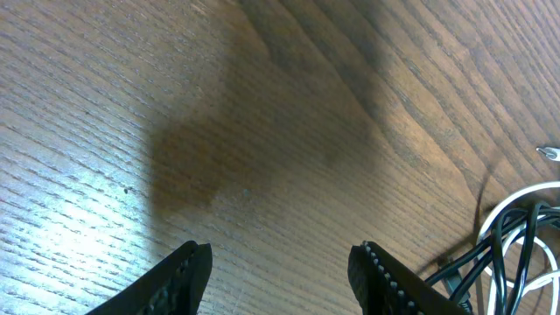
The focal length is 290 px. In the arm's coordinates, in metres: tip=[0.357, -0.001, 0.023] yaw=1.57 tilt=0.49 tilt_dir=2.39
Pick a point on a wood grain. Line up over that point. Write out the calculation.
Wood grain: at (278, 129)
Going straight down, the gripper lands at: (253, 224)
Offset right in the image ≈ 0.011 m
Offset up in the image ≈ 0.042 m
Image right, in the arm's axes = (cos(yaw), sin(yaw)) = (cos(1.57), sin(1.57)) = (0.001, 1.000)
Image up, in the arm's axes = (-sin(yaw), cos(yaw)) = (-1.000, 0.001)
Move = offset right · image right + offset up · image up = 0.011 · (0.001, 1.000) + 0.042 · (-1.000, 0.001) = (-0.042, 0.011) m
Target = tip + move = (0.357, -0.001) + (-0.042, 0.011) = (0.315, 0.010) m
Length of the move = √((-0.042)² + 0.011²) = 0.043 m
Lined up already (within 0.02 m)? 0.043 ≥ 0.02, so no
